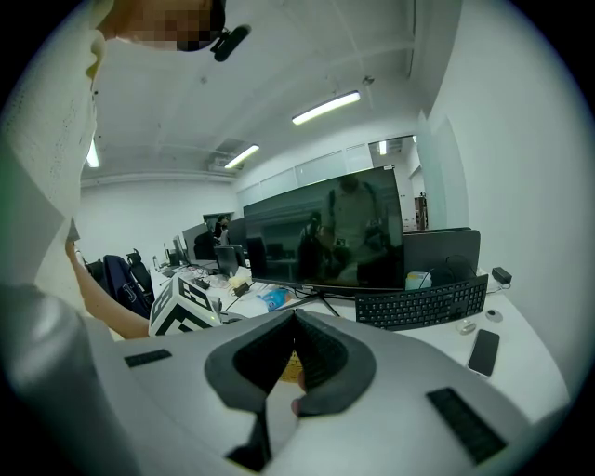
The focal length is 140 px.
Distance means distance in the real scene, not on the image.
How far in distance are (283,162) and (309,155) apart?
675mm

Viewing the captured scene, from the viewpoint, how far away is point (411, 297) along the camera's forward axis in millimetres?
300

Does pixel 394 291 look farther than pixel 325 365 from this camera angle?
Yes

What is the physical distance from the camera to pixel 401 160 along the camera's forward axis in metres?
2.10

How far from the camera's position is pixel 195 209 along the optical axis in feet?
10.90

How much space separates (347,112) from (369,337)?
3405mm

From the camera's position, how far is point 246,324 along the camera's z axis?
0.07 meters

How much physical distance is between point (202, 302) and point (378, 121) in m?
3.29

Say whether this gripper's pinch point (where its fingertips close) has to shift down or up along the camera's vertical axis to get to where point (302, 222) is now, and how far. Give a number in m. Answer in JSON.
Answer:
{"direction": "up", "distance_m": 0.112}

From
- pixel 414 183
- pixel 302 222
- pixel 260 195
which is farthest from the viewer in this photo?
pixel 260 195

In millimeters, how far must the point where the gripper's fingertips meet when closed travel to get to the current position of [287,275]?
435

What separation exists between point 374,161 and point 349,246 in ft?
8.94

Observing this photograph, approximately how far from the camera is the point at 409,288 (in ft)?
1.09

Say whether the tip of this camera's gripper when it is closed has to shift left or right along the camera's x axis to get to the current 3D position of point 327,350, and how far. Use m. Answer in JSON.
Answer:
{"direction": "right", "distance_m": 0.023}

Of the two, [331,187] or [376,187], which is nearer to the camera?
[376,187]

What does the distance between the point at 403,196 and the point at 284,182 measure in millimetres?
2608

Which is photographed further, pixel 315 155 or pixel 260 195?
pixel 260 195

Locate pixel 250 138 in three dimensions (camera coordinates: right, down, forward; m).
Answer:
(-1.199, -2.605, 3.065)

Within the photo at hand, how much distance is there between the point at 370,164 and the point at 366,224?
2.57 metres

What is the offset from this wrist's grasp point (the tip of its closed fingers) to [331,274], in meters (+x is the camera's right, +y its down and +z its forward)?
(0.118, 0.060, 0.334)

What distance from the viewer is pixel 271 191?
343.9cm

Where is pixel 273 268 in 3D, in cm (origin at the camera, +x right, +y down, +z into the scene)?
(-9.6, 11.7, 56.6)

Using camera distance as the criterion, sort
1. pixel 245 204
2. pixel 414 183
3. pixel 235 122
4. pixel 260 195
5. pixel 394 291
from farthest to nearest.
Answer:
pixel 245 204
pixel 260 195
pixel 235 122
pixel 414 183
pixel 394 291

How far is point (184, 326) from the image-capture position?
11.2cm

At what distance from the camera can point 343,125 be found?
87.52 inches

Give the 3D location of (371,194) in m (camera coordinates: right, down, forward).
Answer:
(0.208, -0.126, 0.356)

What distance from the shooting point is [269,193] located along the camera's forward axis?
3.49 meters
